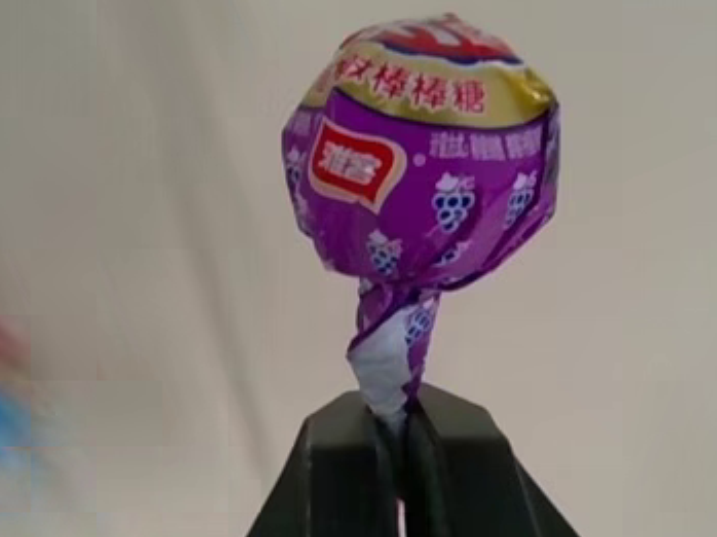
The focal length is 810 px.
Question: please estimate depth for the surface at (x=461, y=223)
Answer: Approx. 82mm.

Question: Find the depth of the purple-wrapped lollipop @ (x=422, y=180).
Answer: Approx. 81mm.

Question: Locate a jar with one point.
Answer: I don't see any jar in this image.

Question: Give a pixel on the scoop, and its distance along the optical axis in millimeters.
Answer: No scoop in view, so I can't say.

